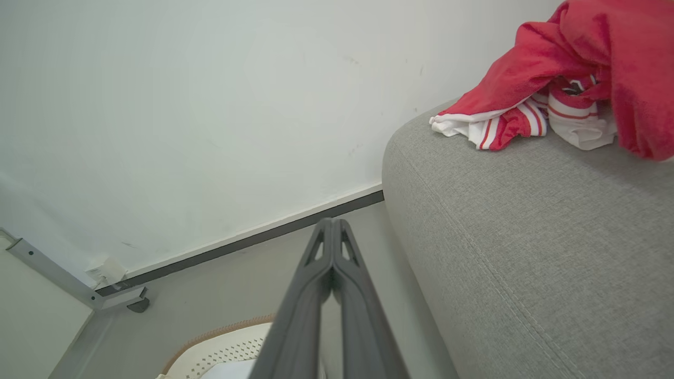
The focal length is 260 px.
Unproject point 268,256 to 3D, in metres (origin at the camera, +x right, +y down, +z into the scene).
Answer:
(-0.224, 0.155, 0.847)

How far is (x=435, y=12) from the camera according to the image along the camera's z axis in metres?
0.57

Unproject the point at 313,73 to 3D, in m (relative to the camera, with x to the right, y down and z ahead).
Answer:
(-0.057, -0.330, 0.624)

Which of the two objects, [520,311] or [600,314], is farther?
[520,311]

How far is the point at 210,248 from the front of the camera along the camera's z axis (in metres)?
0.90

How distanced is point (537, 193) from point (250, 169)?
0.69 m

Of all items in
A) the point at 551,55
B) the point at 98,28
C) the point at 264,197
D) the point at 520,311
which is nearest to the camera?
the point at 520,311

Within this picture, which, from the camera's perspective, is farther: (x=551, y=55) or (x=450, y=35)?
(x=450, y=35)

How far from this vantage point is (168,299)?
856 mm

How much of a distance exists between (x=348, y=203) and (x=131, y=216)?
69.8 centimetres

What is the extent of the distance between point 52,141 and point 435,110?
0.96m

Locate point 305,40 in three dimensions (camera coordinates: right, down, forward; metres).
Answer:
(-0.072, -0.386, 0.583)

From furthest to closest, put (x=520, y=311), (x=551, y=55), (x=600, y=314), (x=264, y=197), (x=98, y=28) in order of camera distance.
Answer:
(x=264, y=197) > (x=98, y=28) > (x=551, y=55) > (x=520, y=311) > (x=600, y=314)

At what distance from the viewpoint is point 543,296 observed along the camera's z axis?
0.604ft

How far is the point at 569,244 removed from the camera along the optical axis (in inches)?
7.49

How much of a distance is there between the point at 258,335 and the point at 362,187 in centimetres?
51.1

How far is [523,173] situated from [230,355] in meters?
0.59

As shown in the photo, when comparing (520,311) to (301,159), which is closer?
(520,311)

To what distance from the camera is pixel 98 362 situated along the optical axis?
739mm

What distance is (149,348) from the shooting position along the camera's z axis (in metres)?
0.72

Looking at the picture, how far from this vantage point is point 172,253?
912mm

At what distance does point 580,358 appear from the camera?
0.15 m

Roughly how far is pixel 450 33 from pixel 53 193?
1.20m
